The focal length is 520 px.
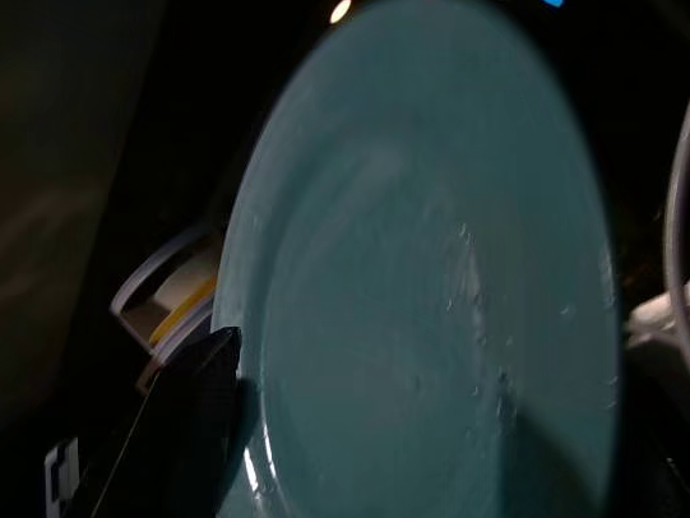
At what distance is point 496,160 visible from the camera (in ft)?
0.309

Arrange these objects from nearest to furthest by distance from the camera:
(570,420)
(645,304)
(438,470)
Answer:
1. (570,420)
2. (438,470)
3. (645,304)

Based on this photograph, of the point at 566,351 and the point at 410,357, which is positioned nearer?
the point at 566,351

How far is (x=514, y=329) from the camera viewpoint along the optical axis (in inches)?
3.45

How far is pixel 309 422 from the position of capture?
15.2cm

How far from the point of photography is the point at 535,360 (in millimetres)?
81

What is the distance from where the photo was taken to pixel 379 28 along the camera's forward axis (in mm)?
133

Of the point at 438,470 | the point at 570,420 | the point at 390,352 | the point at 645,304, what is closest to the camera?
the point at 570,420

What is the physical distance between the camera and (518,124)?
0.282ft

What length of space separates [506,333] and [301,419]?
0.277ft

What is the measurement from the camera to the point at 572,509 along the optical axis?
0.071m

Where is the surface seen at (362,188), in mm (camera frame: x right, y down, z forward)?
(5, -21, 151)

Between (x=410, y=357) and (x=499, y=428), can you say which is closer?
(x=499, y=428)

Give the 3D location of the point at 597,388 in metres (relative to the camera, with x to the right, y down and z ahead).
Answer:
(0.034, 0.017, 0.069)

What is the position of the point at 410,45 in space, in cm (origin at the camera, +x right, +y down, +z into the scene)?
(1.5, -5.1, 12.3)

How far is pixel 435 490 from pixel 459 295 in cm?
4.1

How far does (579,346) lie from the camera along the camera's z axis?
71 mm

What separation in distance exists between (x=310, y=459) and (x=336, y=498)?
0.049ft

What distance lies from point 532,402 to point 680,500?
2.3 cm

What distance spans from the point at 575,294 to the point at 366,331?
78 millimetres

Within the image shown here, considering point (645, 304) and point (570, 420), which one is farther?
point (645, 304)

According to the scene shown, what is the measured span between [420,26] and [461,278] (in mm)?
58

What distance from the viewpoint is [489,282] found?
0.098 metres
